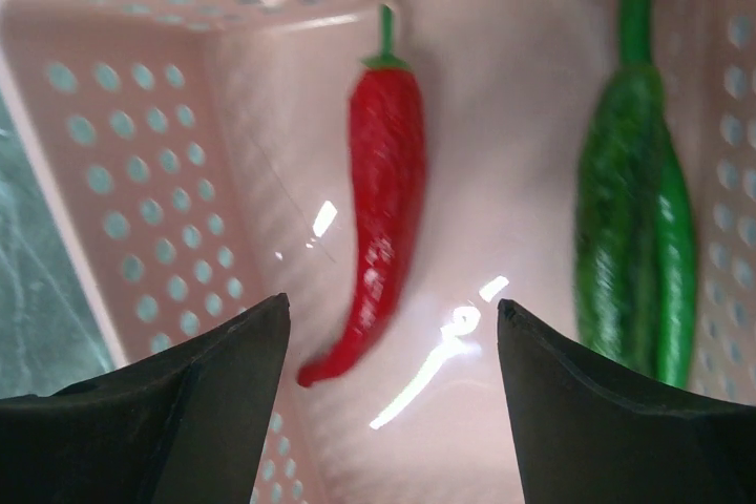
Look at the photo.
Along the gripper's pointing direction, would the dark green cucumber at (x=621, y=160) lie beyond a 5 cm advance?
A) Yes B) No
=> B)
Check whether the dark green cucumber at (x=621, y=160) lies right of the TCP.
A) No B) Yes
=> B)
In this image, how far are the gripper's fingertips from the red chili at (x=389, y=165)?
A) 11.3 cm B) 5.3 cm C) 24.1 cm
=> B)
